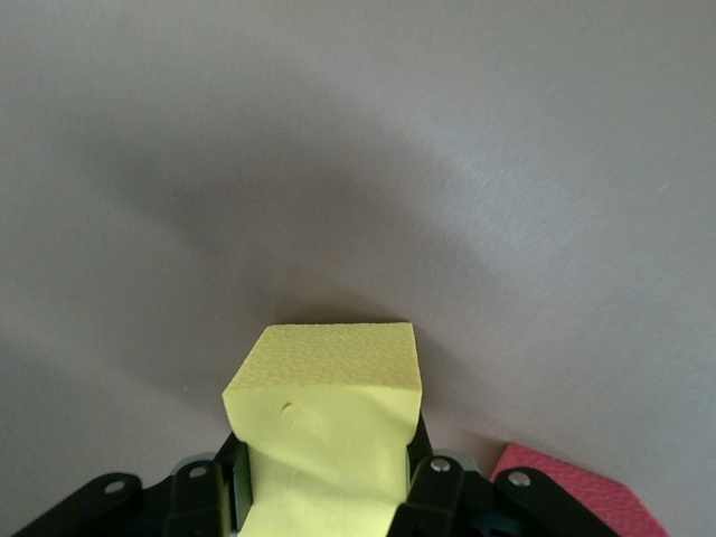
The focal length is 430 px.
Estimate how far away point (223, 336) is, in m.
0.18
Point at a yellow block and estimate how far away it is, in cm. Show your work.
Pixel: (321, 399)
Edges: (233, 430), (414, 430)
Size in the image = 414 - 233 = 181 px
Actual size ~ 5.4 cm
Depth = focal length * actual size / size in the image = 430 * 5.4 / 181 = 12.8 cm
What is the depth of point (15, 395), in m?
0.19
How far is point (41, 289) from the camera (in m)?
0.18
